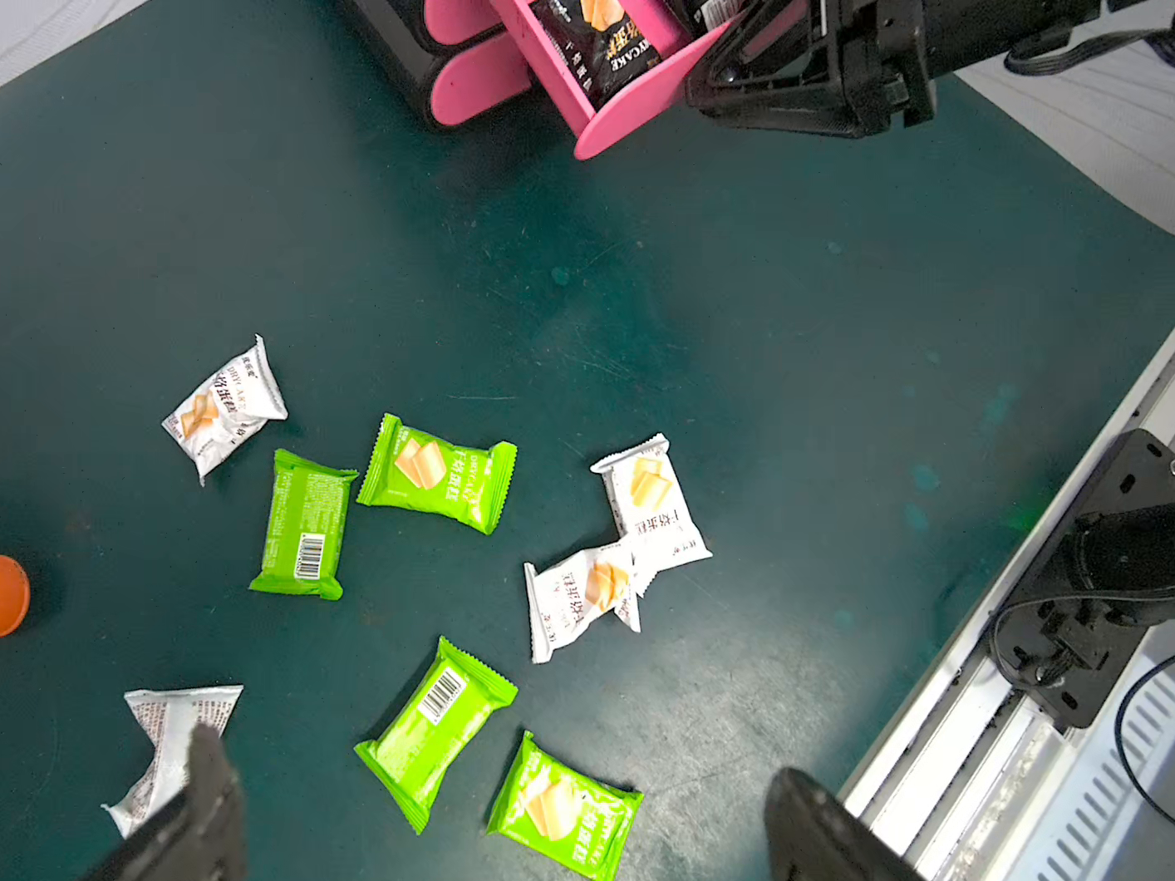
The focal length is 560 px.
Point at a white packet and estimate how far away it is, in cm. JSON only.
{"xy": [236, 400], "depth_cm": 34.1}
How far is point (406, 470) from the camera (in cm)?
33.8
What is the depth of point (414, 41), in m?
0.37
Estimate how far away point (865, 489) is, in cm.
36.9
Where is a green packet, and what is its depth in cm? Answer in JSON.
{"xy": [463, 691], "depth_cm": 30.9}
